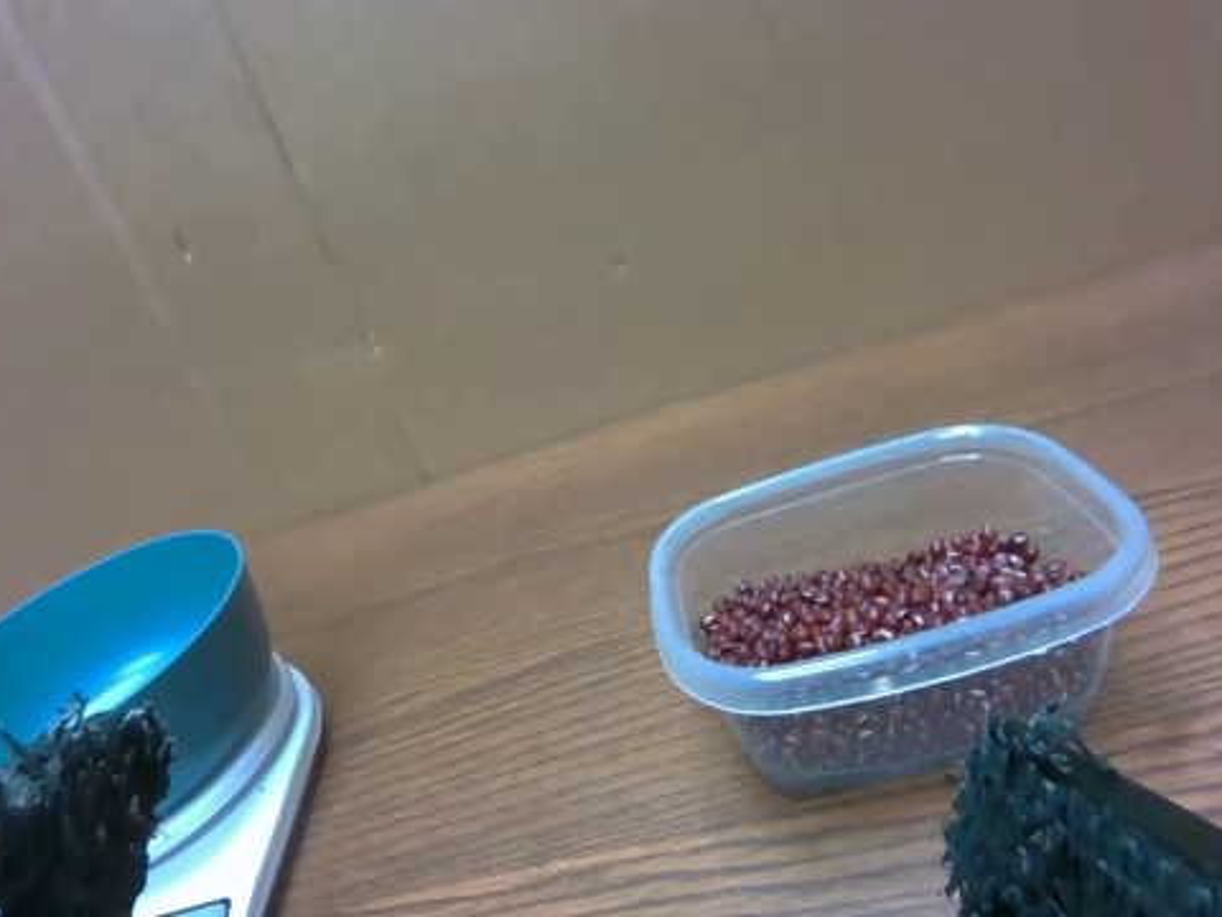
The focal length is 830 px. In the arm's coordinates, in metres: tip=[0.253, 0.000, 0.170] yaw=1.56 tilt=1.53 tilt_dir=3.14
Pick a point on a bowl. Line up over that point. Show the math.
Bowl: pixel (859, 717)
Going straight down, the gripper lands: below the image
Offset right in the image ≈ 0.048 m
Offset up in the image ≈ 0.127 m
Image right, in the arm's axes = (cos(yaw), sin(yaw)) = (cos(1.56), sin(1.56)) = (0.011, 1.000)
Image up, in the arm's axes = (-sin(yaw), cos(yaw)) = (-1.000, 0.011)
Move = offset right × image right + offset up × image up = 0.048 × (0.011, 1.000) + 0.127 × (-1.000, 0.011) = (-0.126, 0.049) m
Target = tip + move = (0.253, 0.000) + (-0.126, 0.049) = (0.127, 0.049) m
Distance to move = √((-0.126)² + 0.049²) = 0.135 m
Lined up to begin with (within 0.02 m)? 0.135 ≥ 0.02, so no
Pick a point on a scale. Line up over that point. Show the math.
Scale: pixel (217, 844)
Going straight down, the gripper lands: below the image
Offset right in the image ≈ -0.212 m
Offset up in the image ≈ 0.162 m
Image right, in the arm's axes = (cos(yaw), sin(yaw)) = (cos(1.56), sin(1.56)) = (0.011, 1.000)
Image up, in the arm's axes = (-sin(yaw), cos(yaw)) = (-1.000, 0.011)
Move = offset right × image right + offset up × image up = -0.212 × (0.011, 1.000) + 0.162 × (-1.000, 0.011) = (-0.164, -0.210) m
Target = tip + move = (0.253, 0.000) + (-0.164, -0.210) = (0.089, -0.210) m
Distance to move = √((-0.164)² + (-0.210)²) = 0.266 m
Lined up to begin with (within 0.02 m)? 0.266 ≥ 0.02, so no
